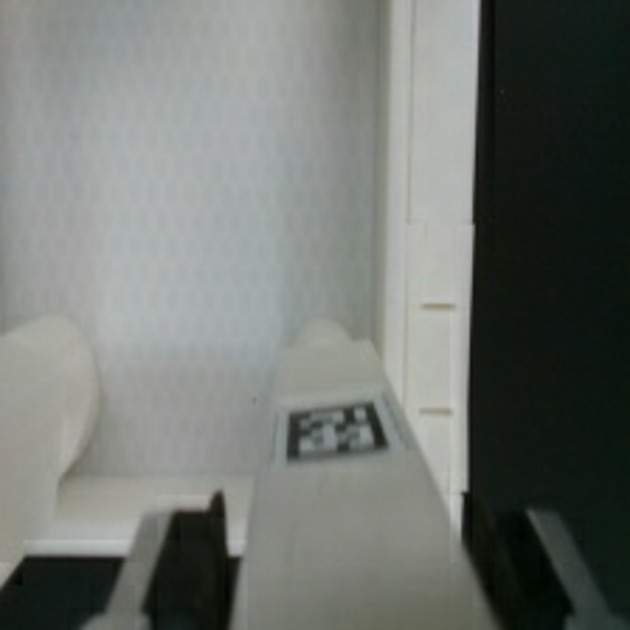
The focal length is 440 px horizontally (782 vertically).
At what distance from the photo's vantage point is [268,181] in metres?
0.17

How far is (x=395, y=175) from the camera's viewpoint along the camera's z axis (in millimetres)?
146

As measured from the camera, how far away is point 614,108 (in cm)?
17.2

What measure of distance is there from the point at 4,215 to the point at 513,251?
195 mm

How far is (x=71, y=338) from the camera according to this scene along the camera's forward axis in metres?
0.17

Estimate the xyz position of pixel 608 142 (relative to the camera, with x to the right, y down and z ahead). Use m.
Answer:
(0.113, -0.037, 0.173)

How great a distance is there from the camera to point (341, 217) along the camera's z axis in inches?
6.70

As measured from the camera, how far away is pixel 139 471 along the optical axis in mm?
176

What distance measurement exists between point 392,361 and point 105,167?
114mm

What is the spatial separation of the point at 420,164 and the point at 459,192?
1.4 cm

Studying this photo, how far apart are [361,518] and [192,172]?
4.74 inches

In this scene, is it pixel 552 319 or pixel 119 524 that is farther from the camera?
pixel 552 319

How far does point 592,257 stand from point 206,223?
151 millimetres

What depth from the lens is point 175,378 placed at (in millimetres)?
174

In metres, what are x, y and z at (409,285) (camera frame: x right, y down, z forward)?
(0.030, -0.005, 0.148)

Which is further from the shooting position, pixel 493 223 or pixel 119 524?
pixel 493 223

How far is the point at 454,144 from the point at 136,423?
0.432ft

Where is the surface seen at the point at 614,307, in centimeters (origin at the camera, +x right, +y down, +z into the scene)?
(11.8, 0.0, 17.8)

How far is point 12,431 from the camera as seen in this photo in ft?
0.41

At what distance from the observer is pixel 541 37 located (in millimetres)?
169
